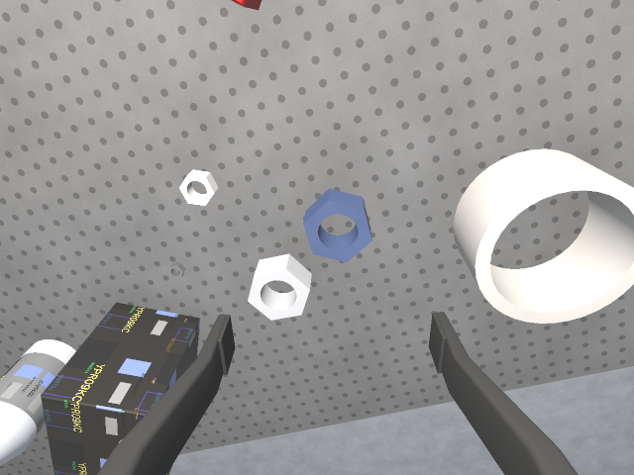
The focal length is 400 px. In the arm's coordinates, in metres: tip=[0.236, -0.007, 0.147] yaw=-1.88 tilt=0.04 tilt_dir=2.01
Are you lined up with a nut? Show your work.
Nut: at (333, 241)
Going straight down, the gripper lands at: (333, 227)
Gap right in the picture: about 0.000 m
Gap up in the picture: about -0.006 m
Picture right, in the arm's axes = (cos(yaw), sin(yaw)) = (cos(-1.88), sin(-1.88)) = (-0.304, -0.953)
Picture up, in the arm's axes = (-sin(yaw), cos(yaw)) = (0.953, -0.304)
Move = gap right * picture right + gap up * picture up = 0.000 * (-0.304, -0.953) + (-0.006) * (0.953, -0.304) = (-0.006, 0.002) m
Goal = tip + move = (0.236, -0.007) + (-0.006, 0.002) = (0.230, -0.005) m
Length of the move = sqrt((-0.006)^2 + 0.002^2) = 0.006 m
Lined up (within 0.02 m)? 0.006 < 0.02, so yes
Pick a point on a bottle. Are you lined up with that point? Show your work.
Bottle: at (27, 393)
Going straight down, the gripper lands at: (333, 227)
Gap right in the picture: about -0.219 m
Gap up in the picture: about -0.106 m
Picture right, in the arm's axes = (cos(yaw), sin(yaw)) = (cos(-1.88), sin(-1.88)) = (-0.304, -0.953)
Picture up, in the arm's axes = (-sin(yaw), cos(yaw)) = (0.953, -0.304)
Move = gap right * picture right + gap up * picture up = -0.219 * (-0.304, -0.953) + (-0.106) * (0.953, -0.304) = (-0.034, 0.241) m
Goal = tip + move = (0.236, -0.007) + (-0.034, 0.241) = (0.202, 0.234) m
Length of the move = sqrt((-0.034)^2 + 0.241^2) = 0.243 m
Lined up (within 0.02 m)? 0.243 >= 0.02, so no
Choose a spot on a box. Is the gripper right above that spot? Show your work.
Box: at (114, 383)
Going straight down, the gripper lands at: (333, 227)
Gap right in the picture: about -0.133 m
Gap up in the picture: about -0.070 m
Picture right, in the arm's axes = (cos(yaw), sin(yaw)) = (cos(-1.88), sin(-1.88)) = (-0.304, -0.953)
Picture up, in the arm's axes = (-sin(yaw), cos(yaw)) = (0.953, -0.304)
Move = gap right * picture right + gap up * picture up = -0.133 * (-0.304, -0.953) + (-0.070) * (0.953, -0.304) = (-0.026, 0.148) m
Goal = tip + move = (0.236, -0.007) + (-0.026, 0.148) = (0.210, 0.141) m
Length of the move = sqrt((-0.026)^2 + 0.148^2) = 0.150 m
Lined up (within 0.02 m)? 0.150 >= 0.02, so no
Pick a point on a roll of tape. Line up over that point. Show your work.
Roll of tape: at (573, 270)
Going straight down, the gripper lands at: (333, 227)
Gap right in the picture: about 0.151 m
Gap up in the picture: about -0.023 m
Picture right, in the arm's axes = (cos(yaw), sin(yaw)) = (cos(-1.88), sin(-1.88)) = (-0.304, -0.953)
Picture up, in the arm's axes = (-sin(yaw), cos(yaw)) = (0.953, -0.304)
Move = gap right * picture right + gap up * picture up = 0.151 * (-0.304, -0.953) + (-0.023) * (0.953, -0.304) = (-0.068, -0.137) m
Goal = tip + move = (0.236, -0.007) + (-0.068, -0.137) = (0.168, -0.144) m
Length of the move = sqrt((-0.068)^2 + (-0.137)^2) = 0.153 m
Already lined up (within 0.02 m)? 0.153 >= 0.02, so no
